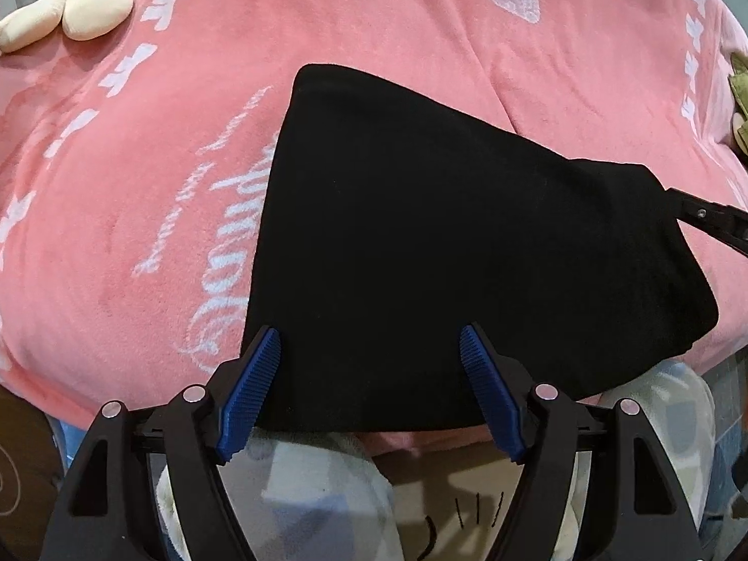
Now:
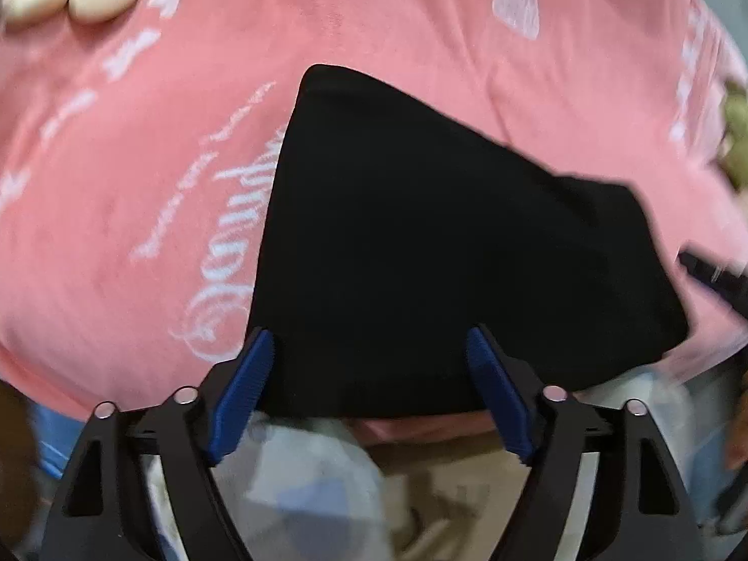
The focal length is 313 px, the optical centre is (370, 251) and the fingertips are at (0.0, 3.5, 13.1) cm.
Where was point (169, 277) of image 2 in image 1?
[172, 292]
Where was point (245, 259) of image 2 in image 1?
[244, 269]
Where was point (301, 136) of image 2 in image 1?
[295, 138]
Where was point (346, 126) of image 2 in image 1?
[337, 124]
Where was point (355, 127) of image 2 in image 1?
[346, 125]
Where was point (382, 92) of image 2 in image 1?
[379, 87]
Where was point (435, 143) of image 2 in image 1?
[431, 136]
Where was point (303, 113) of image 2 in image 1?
[297, 114]
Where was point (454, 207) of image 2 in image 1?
[454, 205]
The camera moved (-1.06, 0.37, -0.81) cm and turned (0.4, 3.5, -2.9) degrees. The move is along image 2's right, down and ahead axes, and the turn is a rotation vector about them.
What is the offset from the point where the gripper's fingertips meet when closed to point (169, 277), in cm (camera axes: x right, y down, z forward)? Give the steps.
Same point in image 1: (172, 292)
Lens distortion: too large to triangulate
Depth ≈ 17.2 cm
Right of the camera ≈ -13.0 cm
Down from the camera ≈ 1.7 cm
Offset = (right, down, depth) - fingertips = (-13.0, 1.7, 17.2) - (0.0, 3.5, 13.1) = (-13.0, -1.8, 4.1) cm
If I closed now, would that point be between the fingertips? no
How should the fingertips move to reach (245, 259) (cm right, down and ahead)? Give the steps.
Same point in image 1: (244, 269)
Lens distortion: small
Without the rotation = (244, 269) rotated by (-0.4, -3.5, 2.9) degrees = (220, 265)
Shift in x = 220 - 245 = -25 px
Pixels from centre = 220 - 370 = -150 px
Depth = (focal length * move right - pixels from centre * move ahead) / shift = (313 * (-1.06) - (-150) * (-0.81)) / (-25) = (-331.78 - 121.5) / (-25) = -453.28 / (-25) = 18.1 cm
Right of the camera ≈ -7.7 cm
Down from the camera ≈ 0.5 cm
Offset = (right, down, depth) - fingertips = (-7.7, 0.5, 18.1) - (0.0, 3.5, 13.1) = (-7.7, -3.0, 5.0) cm
If I closed now, would that point be between the fingertips? no
